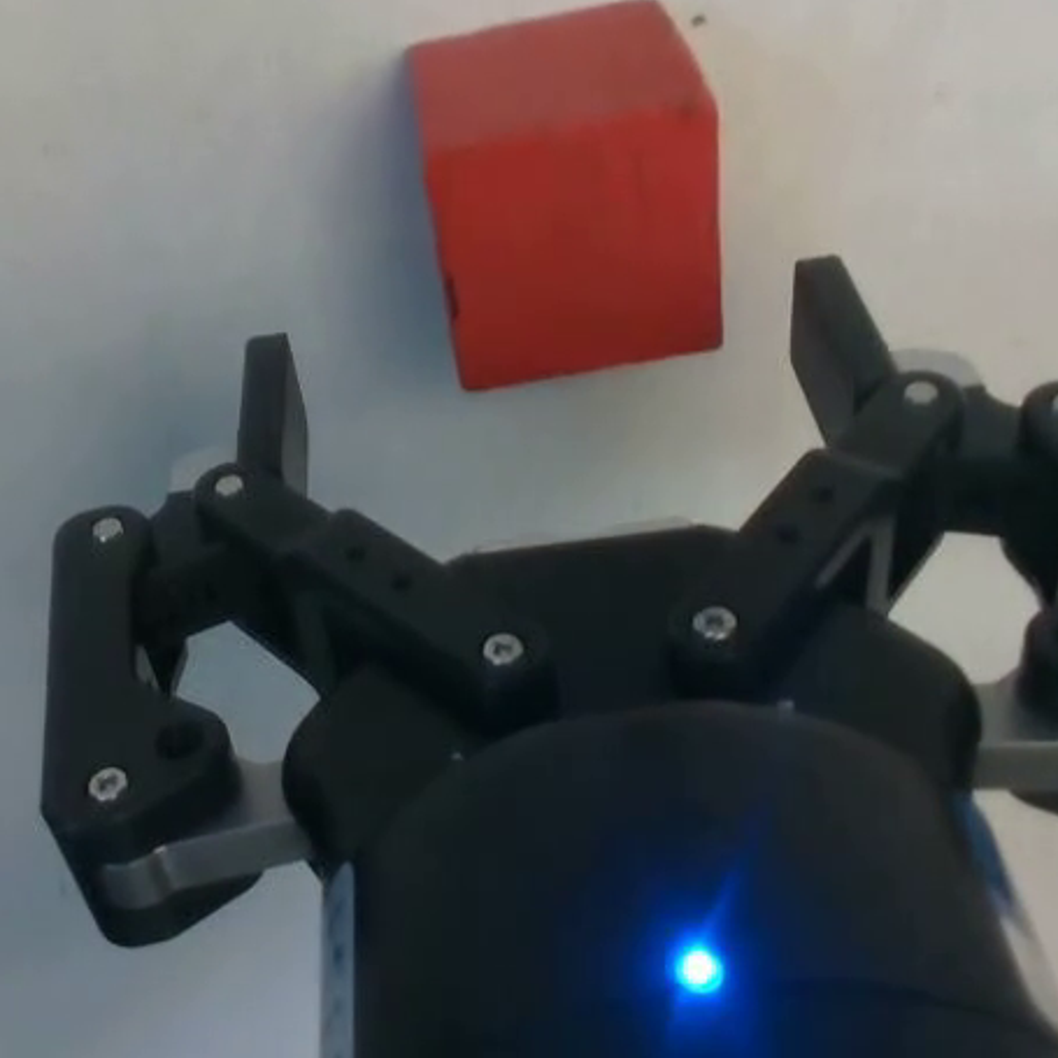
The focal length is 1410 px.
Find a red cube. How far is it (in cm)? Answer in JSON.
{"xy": [566, 126], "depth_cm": 23.3}
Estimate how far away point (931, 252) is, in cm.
30.6
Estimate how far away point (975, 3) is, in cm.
27.5
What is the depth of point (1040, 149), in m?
0.29
